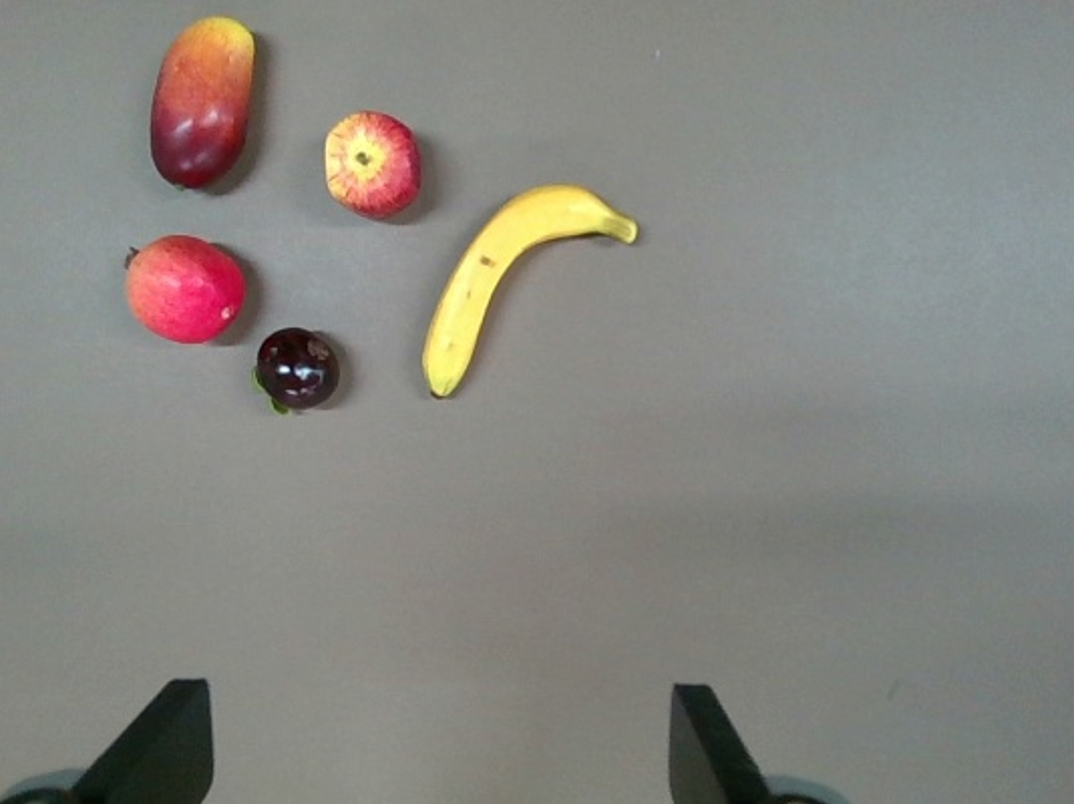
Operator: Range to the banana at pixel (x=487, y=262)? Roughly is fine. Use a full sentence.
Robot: The distance from the camera to the banana at pixel (x=487, y=262) is 55 centimeters.
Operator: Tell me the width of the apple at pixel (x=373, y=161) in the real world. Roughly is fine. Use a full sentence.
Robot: The estimated width of the apple at pixel (x=373, y=161) is 6 centimeters.
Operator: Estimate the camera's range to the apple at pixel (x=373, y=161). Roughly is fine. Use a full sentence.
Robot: The camera depth at the apple at pixel (x=373, y=161) is 53 centimeters.
